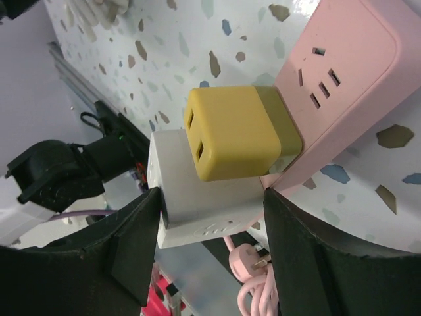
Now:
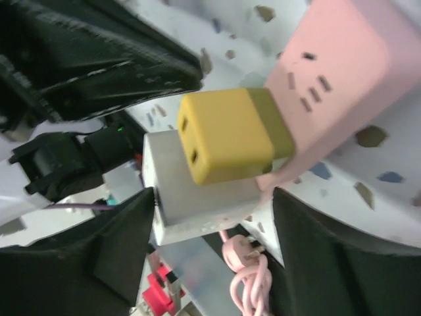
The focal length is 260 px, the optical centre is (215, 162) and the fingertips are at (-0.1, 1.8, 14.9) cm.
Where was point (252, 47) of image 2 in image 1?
[265, 47]
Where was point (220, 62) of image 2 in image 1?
[228, 65]
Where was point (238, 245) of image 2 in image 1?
[245, 255]
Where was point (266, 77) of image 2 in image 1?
[276, 76]
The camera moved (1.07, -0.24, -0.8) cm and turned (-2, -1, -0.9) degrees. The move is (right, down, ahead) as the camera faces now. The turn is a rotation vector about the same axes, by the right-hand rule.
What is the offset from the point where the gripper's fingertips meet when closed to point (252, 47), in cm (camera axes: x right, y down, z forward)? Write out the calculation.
In image 1: (265, 47)
Lens distortion: small
With the camera's turn undone = (265, 47) rotated by (2, 1, 0.9) degrees = (272, 36)
Shift in x = 272 − 252 = 20 px
Pixels from centre = 272 − 215 = 57 px
Depth = (focal length × move right − pixels from centre × move ahead) / shift = (260 × 1.07 − 57 × (-0.8)) / 20 = (278.2 − (-45.6)) / 20 = 323.8 / 20 = 16.2 cm
Right of the camera = (x − centre x) × depth / focal length = (252 − 215) × 16.2 / 260 = 2.3 cm
Down from the camera = (y − centre y) × depth / focal length = (47 − 162) × 16.2 / 260 = -7.2 cm
Offset = (right, down, depth) − fingertips = (2.3, -7.2, 16.2) − (-0.1, 1.8, 14.9) = (2.4, -9.0, 1.3) cm
Would closing now pinch that exact spot? no
